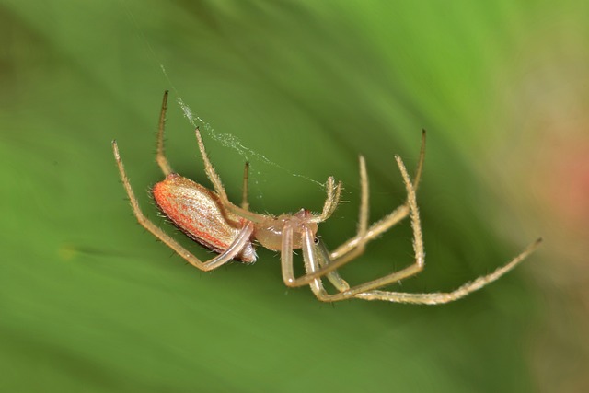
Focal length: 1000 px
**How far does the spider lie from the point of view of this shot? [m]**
Roughly 0.047m.

